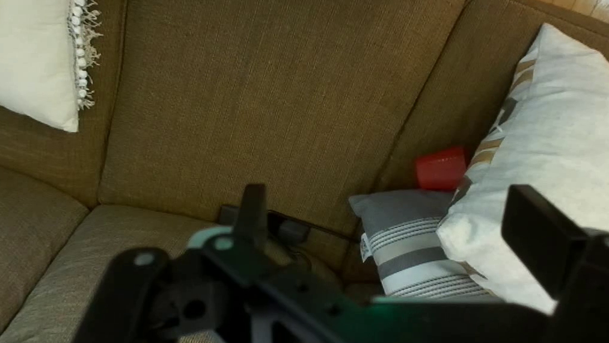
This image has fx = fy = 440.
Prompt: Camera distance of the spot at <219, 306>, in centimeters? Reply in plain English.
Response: From the lens, the spot at <219, 306> is about 11.7 centimeters away.

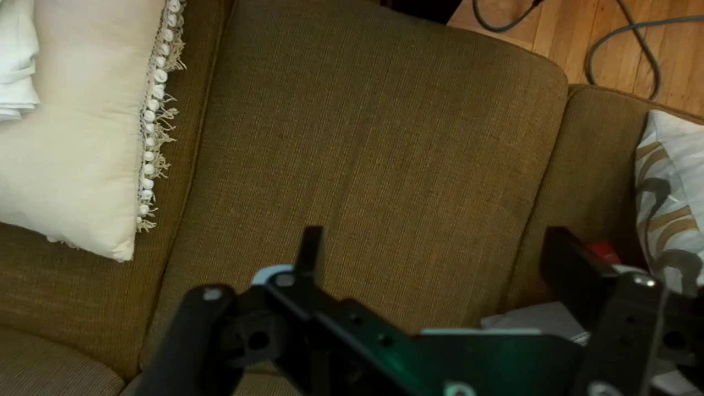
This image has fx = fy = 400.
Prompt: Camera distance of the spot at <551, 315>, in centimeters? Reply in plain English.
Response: From the lens, the spot at <551, 315> is about 57.6 centimeters away.

